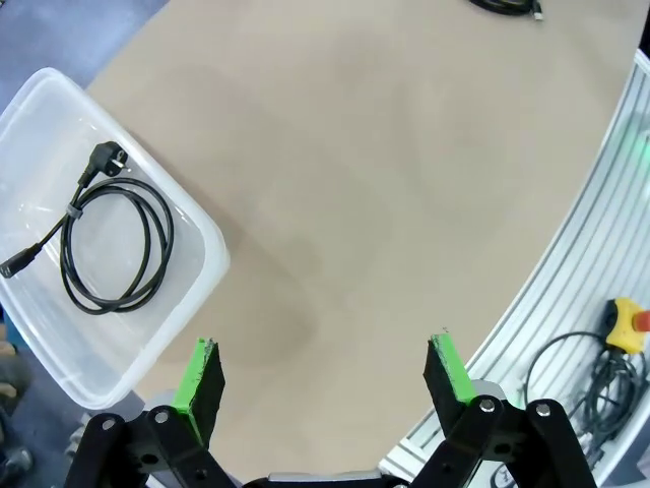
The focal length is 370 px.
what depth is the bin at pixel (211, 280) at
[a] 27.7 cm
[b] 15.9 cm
a
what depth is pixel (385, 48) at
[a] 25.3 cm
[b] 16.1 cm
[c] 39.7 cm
c
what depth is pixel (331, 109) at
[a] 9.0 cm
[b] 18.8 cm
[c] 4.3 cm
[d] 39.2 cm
d
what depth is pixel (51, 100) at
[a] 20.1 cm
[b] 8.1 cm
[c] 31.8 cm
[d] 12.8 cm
c
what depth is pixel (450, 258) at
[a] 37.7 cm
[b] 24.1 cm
a
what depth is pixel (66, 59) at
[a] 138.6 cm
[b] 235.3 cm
a
